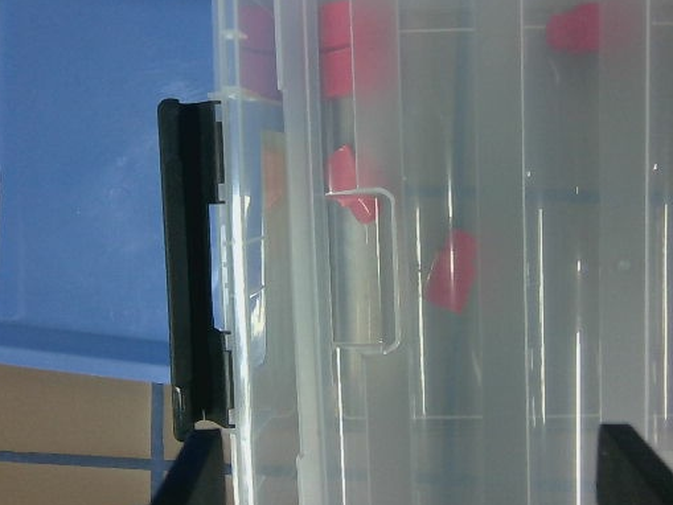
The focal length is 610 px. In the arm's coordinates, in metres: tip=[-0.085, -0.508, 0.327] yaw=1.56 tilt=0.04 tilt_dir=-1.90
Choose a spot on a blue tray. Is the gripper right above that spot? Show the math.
Blue tray: pixel (74, 28)
Where the gripper would land: (390, 253)
Error right in the picture ≈ -0.245 m
Error up in the picture ≈ 0.177 m
Picture right, in the arm's axes = (cos(yaw), sin(yaw)) = (cos(1.56), sin(1.56)) = (0.011, 1.000)
Picture up, in the arm's axes = (-sin(yaw), cos(yaw)) = (-1.000, 0.011)
Move = error right · picture right + error up · picture up = -0.245 · (0.011, 1.000) + 0.177 · (-1.000, 0.011) = (-0.180, -0.243) m
Target = tip + move = (-0.085, -0.508) + (-0.180, -0.243) = (-0.265, -0.751) m
Distance to move = √((-0.180)² + (-0.243)²) = 0.302 m
Lined up (within 0.02 m)? 0.302 ≥ 0.02, so no
